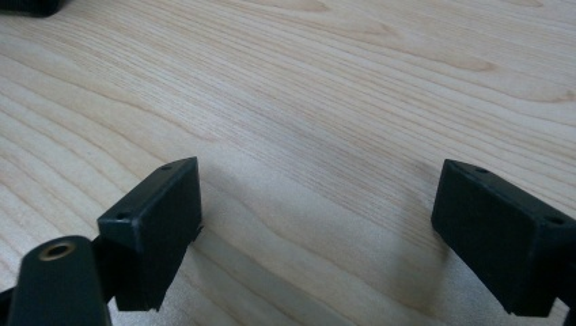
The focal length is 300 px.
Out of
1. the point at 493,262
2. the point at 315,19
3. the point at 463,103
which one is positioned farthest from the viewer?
the point at 315,19

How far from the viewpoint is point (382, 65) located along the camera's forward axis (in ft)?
0.436

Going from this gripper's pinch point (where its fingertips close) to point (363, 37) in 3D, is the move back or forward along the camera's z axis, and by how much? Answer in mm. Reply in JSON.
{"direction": "forward", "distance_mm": 29}

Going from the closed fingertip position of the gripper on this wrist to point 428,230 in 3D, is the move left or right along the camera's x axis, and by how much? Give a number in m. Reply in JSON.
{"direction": "right", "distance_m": 0.038}

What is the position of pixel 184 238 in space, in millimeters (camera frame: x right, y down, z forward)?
(-26, 19, 75)

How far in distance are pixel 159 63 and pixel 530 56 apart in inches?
6.71

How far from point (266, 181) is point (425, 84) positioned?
8.1cm

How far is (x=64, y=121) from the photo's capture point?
0.397 feet

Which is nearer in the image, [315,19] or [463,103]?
[463,103]

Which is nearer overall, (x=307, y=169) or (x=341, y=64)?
(x=307, y=169)

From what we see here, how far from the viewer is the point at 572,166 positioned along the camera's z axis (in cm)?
10.8

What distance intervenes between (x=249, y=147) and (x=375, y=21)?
0.308ft

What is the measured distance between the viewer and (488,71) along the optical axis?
0.131 meters

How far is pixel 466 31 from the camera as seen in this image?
0.468 feet

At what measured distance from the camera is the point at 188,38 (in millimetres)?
143

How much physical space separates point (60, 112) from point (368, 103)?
12.9 centimetres

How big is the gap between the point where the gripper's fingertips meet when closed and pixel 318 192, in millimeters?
9

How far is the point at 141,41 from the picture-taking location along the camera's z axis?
143 mm

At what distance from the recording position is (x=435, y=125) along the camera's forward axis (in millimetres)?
117

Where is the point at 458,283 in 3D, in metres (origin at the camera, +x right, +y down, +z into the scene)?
(0.053, 0.037, 0.090)

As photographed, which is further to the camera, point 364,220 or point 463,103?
point 463,103

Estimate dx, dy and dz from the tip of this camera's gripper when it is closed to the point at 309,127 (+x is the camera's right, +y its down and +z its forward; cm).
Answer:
(0.0, -2.1, 0.6)

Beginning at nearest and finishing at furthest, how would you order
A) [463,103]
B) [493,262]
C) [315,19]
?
[493,262]
[463,103]
[315,19]

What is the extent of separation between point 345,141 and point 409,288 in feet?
0.180

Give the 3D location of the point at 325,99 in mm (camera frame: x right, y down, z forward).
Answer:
(16, -26, 124)

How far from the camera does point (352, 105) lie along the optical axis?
0.123 m
